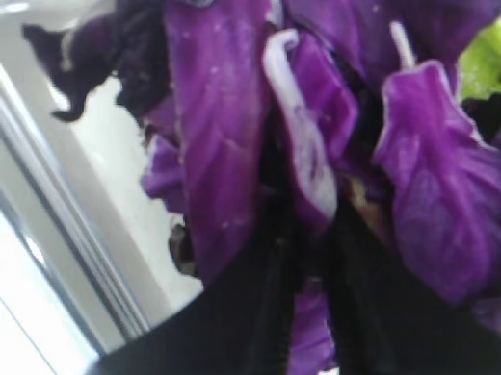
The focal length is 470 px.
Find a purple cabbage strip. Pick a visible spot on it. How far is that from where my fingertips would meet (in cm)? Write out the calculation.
Where the fingertips would meet: pixel (313, 237), depth ≈ 12.1 cm
Purple cabbage strip: pixel (217, 40), depth ≈ 9.1 cm
Forward = object depth − fingertip depth = 9.1 − 12.1 = -3.0 cm
Right of the fingertips ≈ -1.9 cm
Down from the fingertips ≈ -4.5 cm
Distance = √(forward² + right² + down²) = √((-3.0)² + (-1.9)² + (-4.5)²) = 5.7 cm
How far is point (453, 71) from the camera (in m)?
0.101
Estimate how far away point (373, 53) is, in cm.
10.3
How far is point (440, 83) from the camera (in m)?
0.103
